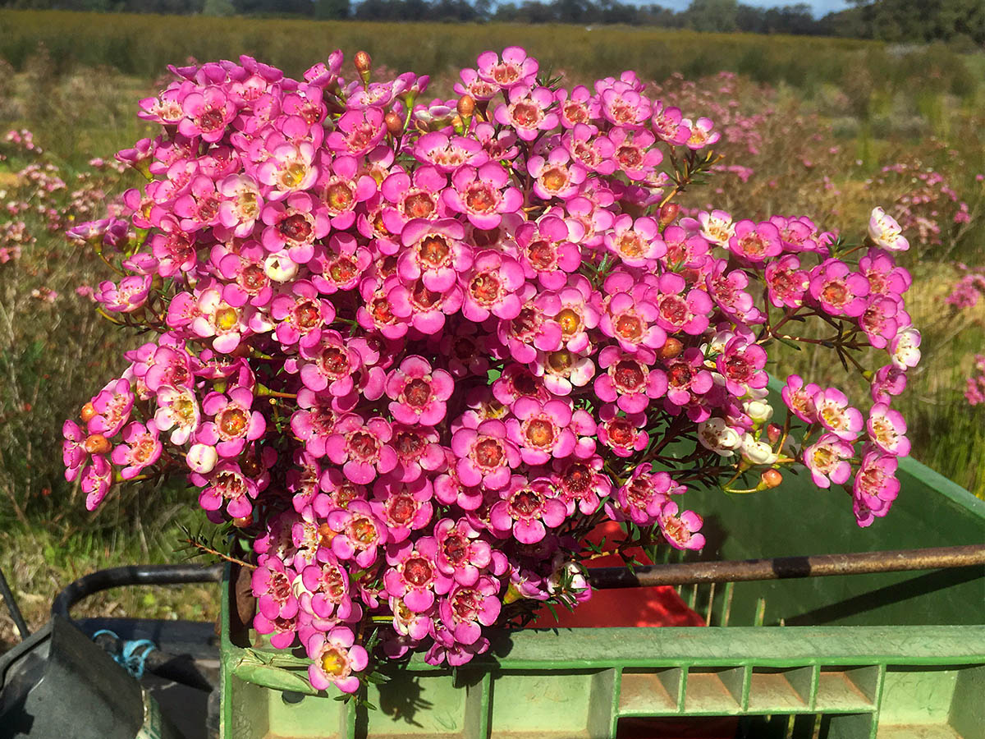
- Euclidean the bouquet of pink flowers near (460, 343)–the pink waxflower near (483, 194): 5 centimeters
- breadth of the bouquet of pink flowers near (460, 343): 26 centimeters
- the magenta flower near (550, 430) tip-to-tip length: 3 centimeters
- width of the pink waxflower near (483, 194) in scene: 2 centimeters
